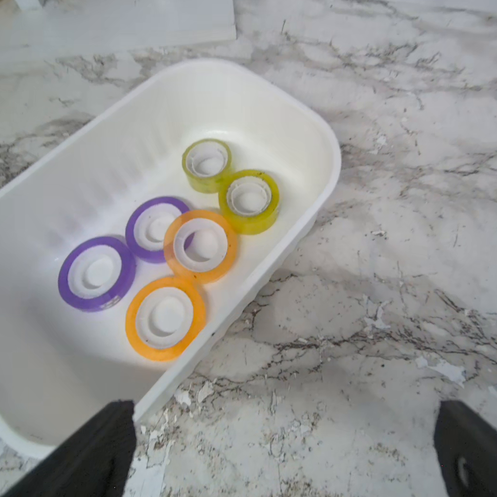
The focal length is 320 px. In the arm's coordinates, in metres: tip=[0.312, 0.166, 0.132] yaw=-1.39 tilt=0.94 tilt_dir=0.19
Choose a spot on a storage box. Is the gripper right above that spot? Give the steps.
Storage box: pixel (13, 302)
Where the gripper would land: (280, 420)
Gap right in the image ~ -0.179 m
Gap up in the image ~ 0.063 m
Image right, in the arm's axes = (cos(yaw), sin(yaw)) = (cos(-1.39), sin(-1.39)) = (0.180, -0.984)
Image up, in the arm's axes = (-sin(yaw), cos(yaw)) = (0.984, 0.180)
Move = gap right * image right + gap up * image up = -0.179 * (0.180, -0.984) + 0.063 * (0.984, 0.180) = (0.030, 0.187) m
Target = tip + move = (0.312, 0.166) + (0.030, 0.187) = (0.342, 0.353) m
Distance to move = sqrt(0.030**2 + 0.187**2) = 0.189 m
Lined up (within 0.02 m)? 0.189 >= 0.02, so no
